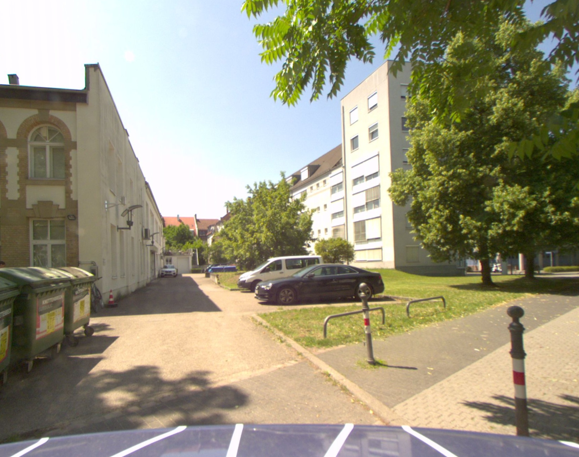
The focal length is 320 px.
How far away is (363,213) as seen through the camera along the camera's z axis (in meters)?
36.2

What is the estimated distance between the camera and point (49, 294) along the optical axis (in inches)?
171

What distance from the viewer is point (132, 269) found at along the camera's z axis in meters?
18.6

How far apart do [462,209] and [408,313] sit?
8546 millimetres

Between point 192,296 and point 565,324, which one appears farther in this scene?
point 192,296

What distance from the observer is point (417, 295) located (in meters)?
14.0

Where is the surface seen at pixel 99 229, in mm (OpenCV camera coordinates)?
(-6847, 21, 10812)

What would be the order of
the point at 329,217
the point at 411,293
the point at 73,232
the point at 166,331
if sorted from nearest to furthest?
1. the point at 166,331
2. the point at 73,232
3. the point at 411,293
4. the point at 329,217

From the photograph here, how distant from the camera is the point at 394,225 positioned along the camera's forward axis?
106ft

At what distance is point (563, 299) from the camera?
1259 centimetres

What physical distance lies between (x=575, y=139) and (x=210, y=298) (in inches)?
554

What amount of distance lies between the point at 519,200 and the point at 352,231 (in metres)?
23.8

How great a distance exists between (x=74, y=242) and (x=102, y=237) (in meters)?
0.96

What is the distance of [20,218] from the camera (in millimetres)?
10084

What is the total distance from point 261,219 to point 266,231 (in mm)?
2680

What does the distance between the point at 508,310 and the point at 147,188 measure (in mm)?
25317

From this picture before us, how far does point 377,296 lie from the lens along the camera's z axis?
1160cm

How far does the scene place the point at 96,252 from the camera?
1069 cm

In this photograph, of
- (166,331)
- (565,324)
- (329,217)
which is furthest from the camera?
(329,217)

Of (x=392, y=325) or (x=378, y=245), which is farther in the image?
(x=378, y=245)

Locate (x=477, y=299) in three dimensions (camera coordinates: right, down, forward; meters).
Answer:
(6.44, 2.58, 12.40)

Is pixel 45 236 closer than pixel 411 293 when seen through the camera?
Yes

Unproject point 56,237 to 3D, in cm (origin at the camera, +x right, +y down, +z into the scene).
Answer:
(-878, 31, 1103)
